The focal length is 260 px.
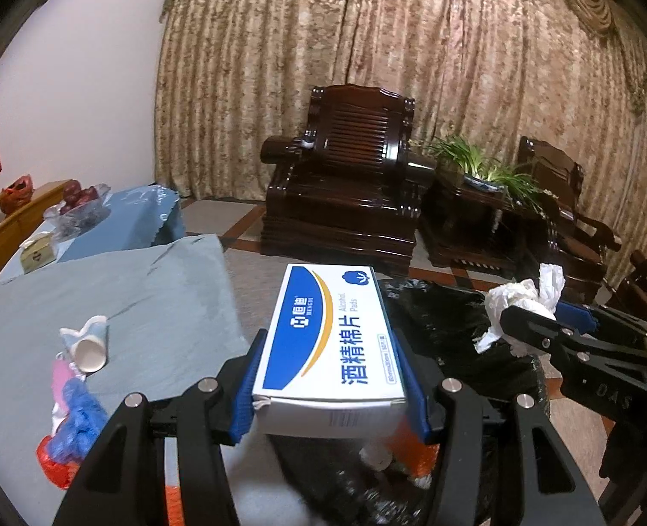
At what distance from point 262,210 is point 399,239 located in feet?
3.82

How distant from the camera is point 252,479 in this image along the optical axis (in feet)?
0.53

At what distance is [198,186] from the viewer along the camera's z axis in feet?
7.03

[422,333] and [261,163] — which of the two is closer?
[422,333]

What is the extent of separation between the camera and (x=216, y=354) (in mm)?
272

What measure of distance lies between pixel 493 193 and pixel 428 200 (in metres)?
0.55

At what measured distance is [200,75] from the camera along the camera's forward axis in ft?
5.38

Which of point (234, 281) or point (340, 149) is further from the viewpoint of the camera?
point (340, 149)

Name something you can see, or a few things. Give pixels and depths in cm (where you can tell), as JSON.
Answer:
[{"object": "grey tablecloth", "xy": [127, 298], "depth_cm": 34.3}, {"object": "potted plant", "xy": [482, 173], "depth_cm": 130.3}, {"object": "black-lined trash bin", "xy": [439, 315], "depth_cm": 38.1}, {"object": "crushed paper cup", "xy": [87, 345]}, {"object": "dark wooden armchair", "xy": [345, 186], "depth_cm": 149.9}, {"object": "fruit bowl", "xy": [80, 203]}]

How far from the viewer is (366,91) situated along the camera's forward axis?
1502 millimetres

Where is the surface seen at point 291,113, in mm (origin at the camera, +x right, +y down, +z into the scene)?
(-253, -1147, 1783)

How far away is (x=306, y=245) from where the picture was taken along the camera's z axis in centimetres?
139.8

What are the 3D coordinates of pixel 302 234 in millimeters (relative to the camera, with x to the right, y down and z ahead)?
(-108, -144, 1339)

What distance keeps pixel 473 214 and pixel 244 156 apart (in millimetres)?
1783

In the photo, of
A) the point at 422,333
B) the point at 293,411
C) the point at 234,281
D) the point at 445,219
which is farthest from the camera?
the point at 445,219

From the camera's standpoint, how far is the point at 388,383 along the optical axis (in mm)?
84

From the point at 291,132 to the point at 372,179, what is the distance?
0.75 m

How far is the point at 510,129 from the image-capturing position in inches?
57.00
